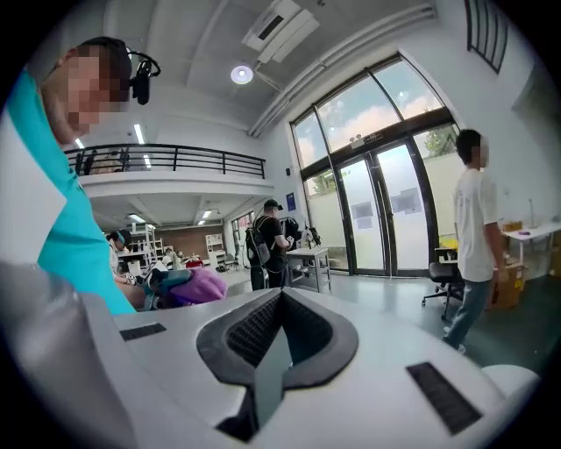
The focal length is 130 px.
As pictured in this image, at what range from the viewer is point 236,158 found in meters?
3.468

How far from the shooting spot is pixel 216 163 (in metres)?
3.011

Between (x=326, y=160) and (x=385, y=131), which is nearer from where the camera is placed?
(x=385, y=131)

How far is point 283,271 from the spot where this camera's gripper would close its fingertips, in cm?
145.8

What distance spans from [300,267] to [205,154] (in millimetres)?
3534

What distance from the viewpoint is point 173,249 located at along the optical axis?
5.168 m

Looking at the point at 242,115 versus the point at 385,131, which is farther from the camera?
the point at 242,115

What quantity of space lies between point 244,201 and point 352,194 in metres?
3.562

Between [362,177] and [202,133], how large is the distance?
4.130 meters

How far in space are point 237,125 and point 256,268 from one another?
4.303 meters

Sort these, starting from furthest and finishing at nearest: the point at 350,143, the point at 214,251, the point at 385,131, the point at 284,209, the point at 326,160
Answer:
1. the point at 214,251
2. the point at 284,209
3. the point at 326,160
4. the point at 350,143
5. the point at 385,131

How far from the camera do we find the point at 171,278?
234mm

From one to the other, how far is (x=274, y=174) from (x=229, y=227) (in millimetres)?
3553

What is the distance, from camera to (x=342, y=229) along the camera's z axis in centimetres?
268.0

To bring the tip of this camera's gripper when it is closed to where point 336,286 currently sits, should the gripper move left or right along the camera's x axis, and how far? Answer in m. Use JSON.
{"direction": "right", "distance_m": 0.984}

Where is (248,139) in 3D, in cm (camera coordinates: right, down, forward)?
(-112.3, -268.3, 383.4)

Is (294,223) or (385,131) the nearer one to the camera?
(385,131)

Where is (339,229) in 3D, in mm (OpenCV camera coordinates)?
(1209, 142, 2724)

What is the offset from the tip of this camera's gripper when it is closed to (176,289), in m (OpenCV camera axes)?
(-0.227, 0.095, 0.121)

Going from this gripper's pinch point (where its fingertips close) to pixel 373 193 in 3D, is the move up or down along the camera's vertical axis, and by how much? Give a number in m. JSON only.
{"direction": "up", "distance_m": 0.588}

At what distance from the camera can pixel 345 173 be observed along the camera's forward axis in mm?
2521

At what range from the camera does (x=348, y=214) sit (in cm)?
255.2

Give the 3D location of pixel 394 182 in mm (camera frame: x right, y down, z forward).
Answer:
(1908, -687, 1854)

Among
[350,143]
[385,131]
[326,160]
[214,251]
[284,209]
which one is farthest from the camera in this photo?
[214,251]

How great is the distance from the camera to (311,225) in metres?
3.272

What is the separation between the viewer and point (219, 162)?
3116 millimetres

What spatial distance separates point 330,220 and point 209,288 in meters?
2.907
